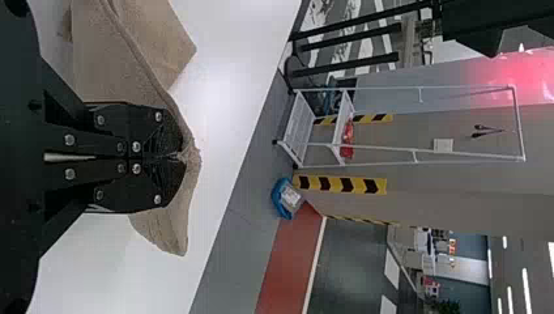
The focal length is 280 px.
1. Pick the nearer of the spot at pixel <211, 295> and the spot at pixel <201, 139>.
The spot at pixel <201, 139>
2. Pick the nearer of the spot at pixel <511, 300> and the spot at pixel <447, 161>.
The spot at pixel <447, 161>
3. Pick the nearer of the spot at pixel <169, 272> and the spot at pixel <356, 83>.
The spot at pixel <169, 272>
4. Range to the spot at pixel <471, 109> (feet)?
6.9 feet
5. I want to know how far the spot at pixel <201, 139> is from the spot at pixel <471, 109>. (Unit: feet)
7.3 feet
